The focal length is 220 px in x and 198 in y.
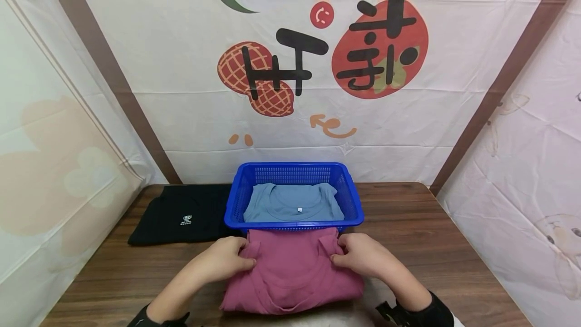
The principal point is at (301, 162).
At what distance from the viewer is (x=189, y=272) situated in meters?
0.353

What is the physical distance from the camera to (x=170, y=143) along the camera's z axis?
627mm

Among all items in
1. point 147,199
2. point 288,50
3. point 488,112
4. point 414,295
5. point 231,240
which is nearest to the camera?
point 414,295

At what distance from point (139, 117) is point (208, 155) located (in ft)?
0.659

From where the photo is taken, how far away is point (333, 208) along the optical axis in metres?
0.634

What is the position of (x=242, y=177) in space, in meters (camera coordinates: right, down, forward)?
(-0.180, 0.051, 0.665)

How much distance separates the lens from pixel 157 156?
2.215 ft

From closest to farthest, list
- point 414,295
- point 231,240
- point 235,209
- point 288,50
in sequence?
point 414,295 < point 231,240 < point 288,50 < point 235,209

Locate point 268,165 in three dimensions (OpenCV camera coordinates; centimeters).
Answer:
(-11.1, 0.9, 73.4)

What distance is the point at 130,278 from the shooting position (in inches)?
19.93

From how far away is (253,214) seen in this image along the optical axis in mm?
629

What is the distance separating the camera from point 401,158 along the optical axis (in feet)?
2.472

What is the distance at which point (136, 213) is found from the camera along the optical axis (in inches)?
25.71

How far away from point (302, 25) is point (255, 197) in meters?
0.516

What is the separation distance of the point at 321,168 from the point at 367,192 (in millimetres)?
197

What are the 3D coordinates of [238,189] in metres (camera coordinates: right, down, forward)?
(-0.180, 0.085, 0.626)

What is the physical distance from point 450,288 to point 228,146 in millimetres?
699

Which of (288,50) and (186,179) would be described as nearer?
(288,50)

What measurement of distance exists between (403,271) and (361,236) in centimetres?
9.4

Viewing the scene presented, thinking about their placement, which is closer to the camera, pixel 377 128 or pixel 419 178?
pixel 377 128

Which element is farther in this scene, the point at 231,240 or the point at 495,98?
the point at 495,98

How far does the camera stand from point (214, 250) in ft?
1.278

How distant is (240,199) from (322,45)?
48.6 centimetres
